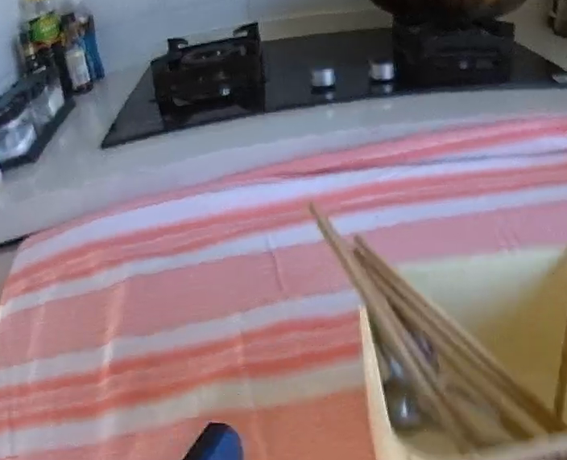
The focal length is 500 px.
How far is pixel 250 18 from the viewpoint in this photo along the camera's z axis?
1.058 meters

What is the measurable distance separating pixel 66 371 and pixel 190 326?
0.427 feet

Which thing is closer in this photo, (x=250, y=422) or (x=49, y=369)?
(x=250, y=422)

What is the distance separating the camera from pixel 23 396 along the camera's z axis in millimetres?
406

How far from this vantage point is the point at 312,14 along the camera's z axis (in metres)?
1.060

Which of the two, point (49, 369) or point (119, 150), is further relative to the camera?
point (119, 150)

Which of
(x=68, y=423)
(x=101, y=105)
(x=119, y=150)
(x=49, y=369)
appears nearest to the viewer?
(x=68, y=423)

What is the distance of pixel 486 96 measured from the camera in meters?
0.659

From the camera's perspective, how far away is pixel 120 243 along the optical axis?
1.846 feet

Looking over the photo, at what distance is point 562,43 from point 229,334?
953mm

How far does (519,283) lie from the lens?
0.904ft

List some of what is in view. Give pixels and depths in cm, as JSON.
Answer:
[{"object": "pink-and-white striped cloth", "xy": [225, 296], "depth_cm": 46.4}]

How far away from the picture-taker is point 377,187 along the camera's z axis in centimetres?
56.4

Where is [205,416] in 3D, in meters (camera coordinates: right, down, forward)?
(-0.064, 0.137, 0.356)

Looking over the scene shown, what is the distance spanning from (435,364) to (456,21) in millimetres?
664

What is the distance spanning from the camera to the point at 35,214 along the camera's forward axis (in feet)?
2.004

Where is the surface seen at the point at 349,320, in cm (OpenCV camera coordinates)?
(5.5, 7.6, 41.2)

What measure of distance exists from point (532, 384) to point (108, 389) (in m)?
0.339
